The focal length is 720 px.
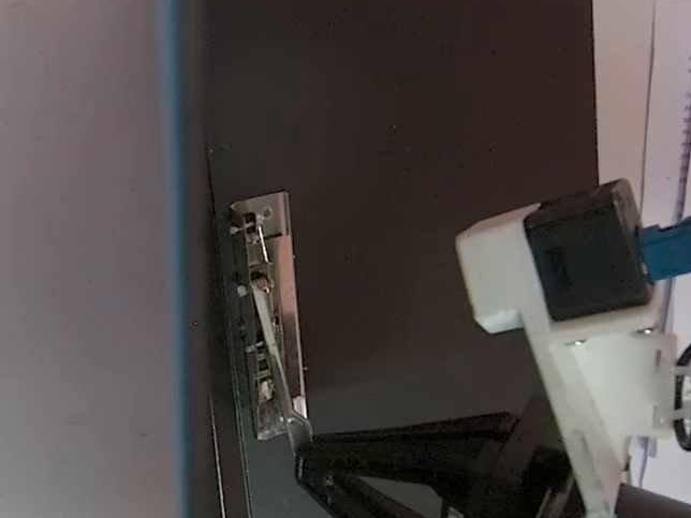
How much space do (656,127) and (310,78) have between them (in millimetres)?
233

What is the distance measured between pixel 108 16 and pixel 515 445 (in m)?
0.203

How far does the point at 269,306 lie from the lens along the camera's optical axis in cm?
30.3

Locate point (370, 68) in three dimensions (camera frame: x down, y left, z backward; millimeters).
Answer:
(-78, -7, -334)

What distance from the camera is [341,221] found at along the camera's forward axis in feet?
1.092

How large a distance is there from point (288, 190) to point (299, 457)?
105 mm

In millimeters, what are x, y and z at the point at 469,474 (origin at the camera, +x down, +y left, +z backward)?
(66, -37, -248)

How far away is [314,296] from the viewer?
1.076 ft

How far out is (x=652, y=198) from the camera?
0.467 m

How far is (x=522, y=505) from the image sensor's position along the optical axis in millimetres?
239

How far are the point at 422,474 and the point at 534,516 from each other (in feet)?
0.135

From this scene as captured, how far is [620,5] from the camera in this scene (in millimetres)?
435

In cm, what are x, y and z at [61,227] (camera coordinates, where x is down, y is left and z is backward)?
(-1.2, 10.8, -25.8)

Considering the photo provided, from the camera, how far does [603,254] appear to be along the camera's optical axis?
0.228 meters

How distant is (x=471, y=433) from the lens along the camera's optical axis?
0.886 ft

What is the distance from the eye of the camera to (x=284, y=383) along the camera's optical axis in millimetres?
310

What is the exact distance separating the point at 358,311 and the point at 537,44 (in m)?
0.157
